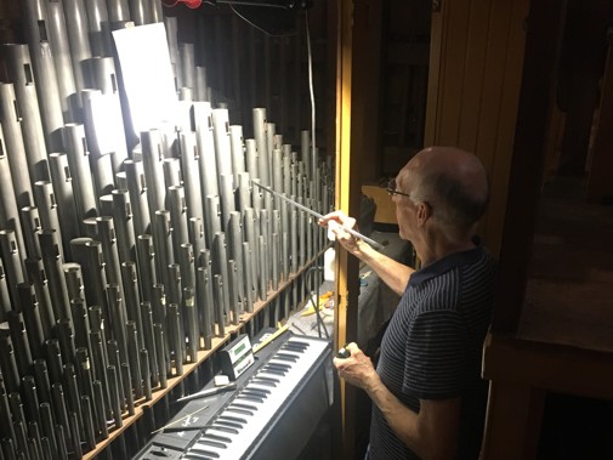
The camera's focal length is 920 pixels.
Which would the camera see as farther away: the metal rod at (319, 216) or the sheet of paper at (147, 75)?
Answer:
The metal rod.
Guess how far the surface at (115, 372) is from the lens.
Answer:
2.23 meters.
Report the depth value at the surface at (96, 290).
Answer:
2.16 meters.
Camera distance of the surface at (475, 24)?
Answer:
3.05 meters.
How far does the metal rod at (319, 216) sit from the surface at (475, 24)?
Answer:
0.91 meters.
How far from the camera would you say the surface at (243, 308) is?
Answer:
2.74 meters.
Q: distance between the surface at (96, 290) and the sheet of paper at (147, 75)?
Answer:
0.56 meters.
